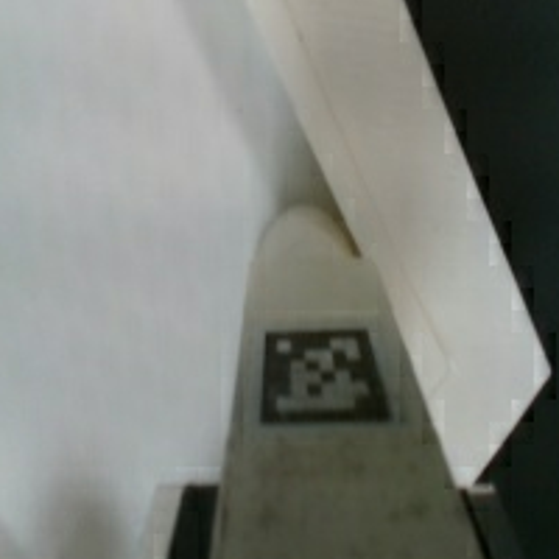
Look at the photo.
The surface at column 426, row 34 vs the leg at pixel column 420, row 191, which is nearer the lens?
the leg at pixel column 420, row 191

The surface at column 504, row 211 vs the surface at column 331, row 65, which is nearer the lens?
the surface at column 331, row 65

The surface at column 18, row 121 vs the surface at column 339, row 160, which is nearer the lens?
the surface at column 339, row 160

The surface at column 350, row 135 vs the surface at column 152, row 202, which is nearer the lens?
the surface at column 350, row 135

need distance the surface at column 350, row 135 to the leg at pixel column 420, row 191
0.019 metres

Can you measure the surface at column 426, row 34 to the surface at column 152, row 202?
0.084 metres

